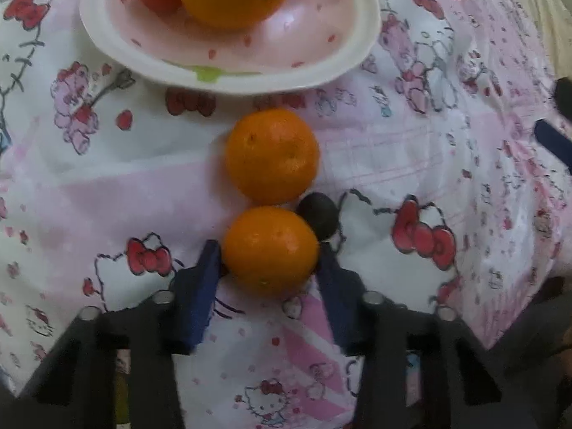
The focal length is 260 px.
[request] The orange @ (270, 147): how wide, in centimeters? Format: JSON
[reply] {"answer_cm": 4.2}
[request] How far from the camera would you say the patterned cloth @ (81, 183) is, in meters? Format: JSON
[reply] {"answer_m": 0.105}
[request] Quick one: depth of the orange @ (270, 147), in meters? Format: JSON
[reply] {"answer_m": 0.107}
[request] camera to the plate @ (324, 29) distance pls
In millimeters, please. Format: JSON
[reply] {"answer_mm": 148}
